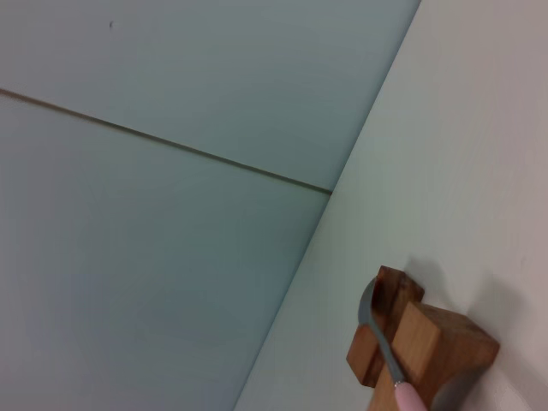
does the camera sit more than 70 cm from point [200, 259]
no
What's nearer the camera in this picture, point [503, 115] or point [23, 16]?
point [503, 115]
Next, the distance between point [112, 362] and point [23, 16]. Answer in cm. No need to be exact. Just the number.
34
What's the distance to point [106, 258] from the camera position (cm)? No need to be exact. Just the number.
48
camera to point [424, 252] longer than camera to point [112, 362]?
no
i need the depth for point [87, 258]
Answer in cm. No need to be exact. Just the number.
48
